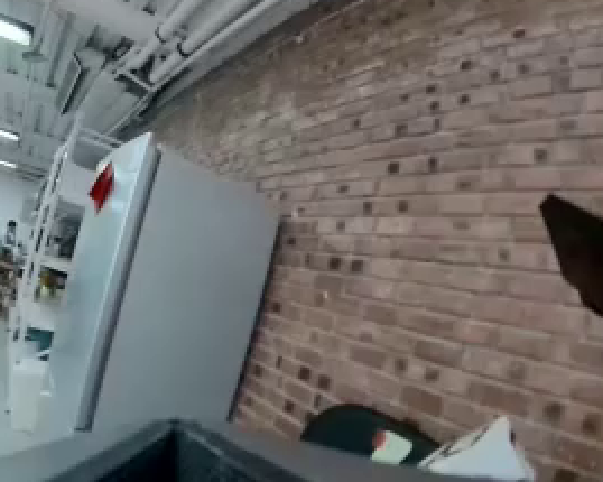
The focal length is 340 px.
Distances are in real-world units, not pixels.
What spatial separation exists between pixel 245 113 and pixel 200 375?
1.26 m

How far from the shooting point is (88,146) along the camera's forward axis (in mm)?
1807

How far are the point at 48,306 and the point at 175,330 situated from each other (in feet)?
5.66

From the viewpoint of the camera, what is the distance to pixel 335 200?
3.783ft

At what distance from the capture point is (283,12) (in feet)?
5.19

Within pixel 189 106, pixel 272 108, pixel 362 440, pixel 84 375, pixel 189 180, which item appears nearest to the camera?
pixel 84 375

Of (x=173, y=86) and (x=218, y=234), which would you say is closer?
(x=218, y=234)

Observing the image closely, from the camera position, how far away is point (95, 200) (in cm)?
92.5

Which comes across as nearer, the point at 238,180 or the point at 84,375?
the point at 84,375

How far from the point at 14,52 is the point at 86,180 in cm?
203.8

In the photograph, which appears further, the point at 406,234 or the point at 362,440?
the point at 406,234

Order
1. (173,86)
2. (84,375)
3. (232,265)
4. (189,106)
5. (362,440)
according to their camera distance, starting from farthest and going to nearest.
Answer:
(173,86) > (189,106) > (232,265) > (362,440) > (84,375)

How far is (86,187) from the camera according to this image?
1.78 m

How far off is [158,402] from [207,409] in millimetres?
196

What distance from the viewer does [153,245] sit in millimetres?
845

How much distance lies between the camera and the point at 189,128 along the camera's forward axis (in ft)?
6.76

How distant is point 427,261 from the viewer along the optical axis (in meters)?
0.91

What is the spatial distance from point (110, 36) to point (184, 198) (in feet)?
7.43

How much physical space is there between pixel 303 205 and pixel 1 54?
349.4 centimetres

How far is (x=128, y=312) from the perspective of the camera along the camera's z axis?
0.80 metres

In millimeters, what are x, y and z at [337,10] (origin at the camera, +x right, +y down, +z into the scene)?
(214, -974, 1368)

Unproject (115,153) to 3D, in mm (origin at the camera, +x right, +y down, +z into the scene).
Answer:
(-579, -296, 958)

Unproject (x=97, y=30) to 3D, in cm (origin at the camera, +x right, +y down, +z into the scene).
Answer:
(-145.0, -172.3, 207.8)
